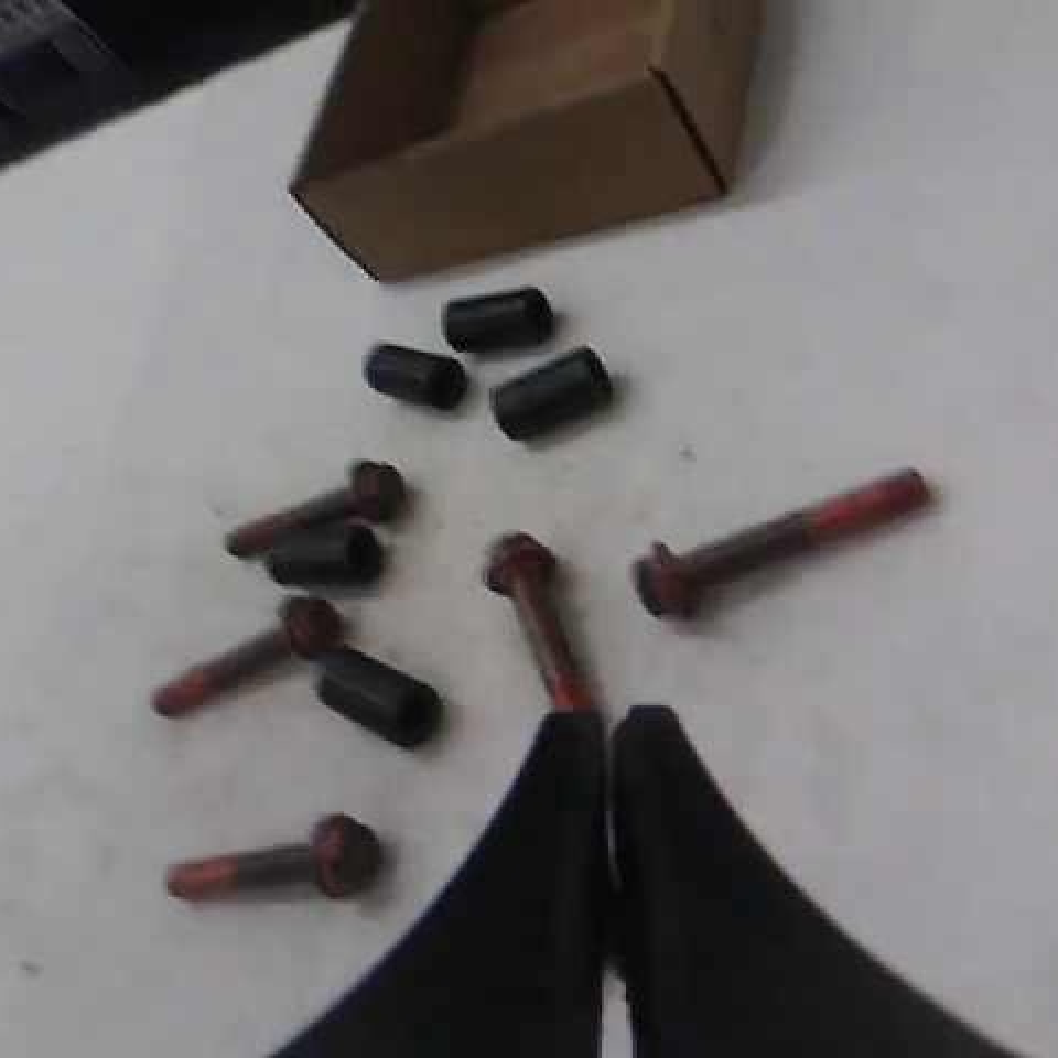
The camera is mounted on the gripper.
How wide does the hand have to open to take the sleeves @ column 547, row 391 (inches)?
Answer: I'd say 0.8 in.
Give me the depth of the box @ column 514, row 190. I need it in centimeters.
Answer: About 36.4 cm.
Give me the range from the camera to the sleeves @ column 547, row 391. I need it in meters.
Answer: Its depth is about 0.327 m.
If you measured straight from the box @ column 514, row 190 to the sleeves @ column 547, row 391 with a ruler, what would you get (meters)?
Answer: About 0.081 m apart.
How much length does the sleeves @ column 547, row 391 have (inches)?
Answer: 1.5 in.
